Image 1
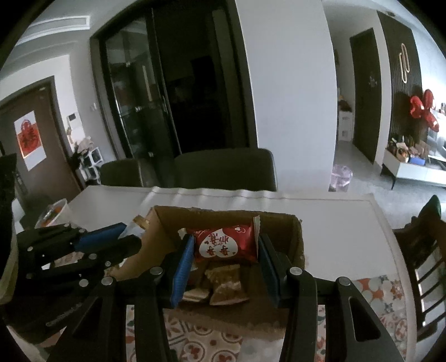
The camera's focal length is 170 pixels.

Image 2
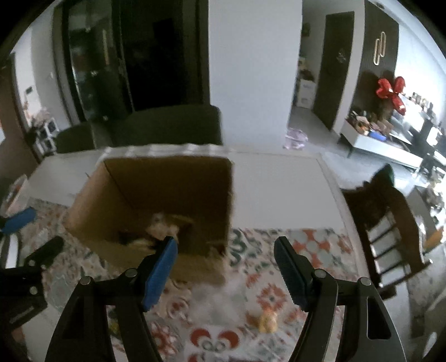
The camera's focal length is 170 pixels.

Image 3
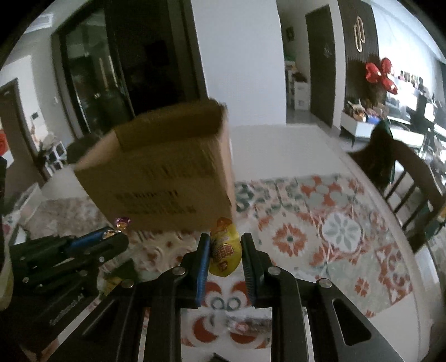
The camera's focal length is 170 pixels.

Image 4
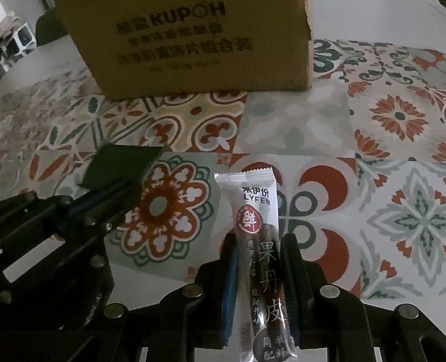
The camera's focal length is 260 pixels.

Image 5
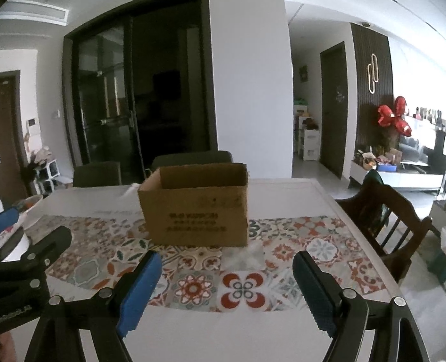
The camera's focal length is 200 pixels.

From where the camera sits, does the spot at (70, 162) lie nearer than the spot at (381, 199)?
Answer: nope
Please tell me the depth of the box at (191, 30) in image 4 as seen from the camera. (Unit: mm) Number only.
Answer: 185
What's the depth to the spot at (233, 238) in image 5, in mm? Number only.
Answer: 415
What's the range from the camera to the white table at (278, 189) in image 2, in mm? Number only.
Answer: 403
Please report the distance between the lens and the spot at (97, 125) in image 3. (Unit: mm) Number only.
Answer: 1368
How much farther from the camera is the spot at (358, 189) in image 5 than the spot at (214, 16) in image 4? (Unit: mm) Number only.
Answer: 1929
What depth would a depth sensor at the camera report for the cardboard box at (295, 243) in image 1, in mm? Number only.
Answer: 194
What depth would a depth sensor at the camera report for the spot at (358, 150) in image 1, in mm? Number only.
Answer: 2292
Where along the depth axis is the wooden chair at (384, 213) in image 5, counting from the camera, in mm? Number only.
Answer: 538
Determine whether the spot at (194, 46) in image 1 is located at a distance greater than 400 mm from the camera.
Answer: yep
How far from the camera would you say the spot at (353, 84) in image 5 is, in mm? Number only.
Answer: 1930
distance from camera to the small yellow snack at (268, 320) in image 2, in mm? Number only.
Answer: 201
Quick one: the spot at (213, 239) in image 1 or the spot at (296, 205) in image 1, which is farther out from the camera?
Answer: spot at (296, 205) in image 1
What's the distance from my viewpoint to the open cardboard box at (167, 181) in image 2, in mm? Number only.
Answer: 274
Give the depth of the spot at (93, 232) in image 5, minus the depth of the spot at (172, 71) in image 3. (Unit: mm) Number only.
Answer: -647
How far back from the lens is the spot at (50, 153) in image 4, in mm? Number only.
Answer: 267
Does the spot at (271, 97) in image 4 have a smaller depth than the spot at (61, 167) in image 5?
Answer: yep
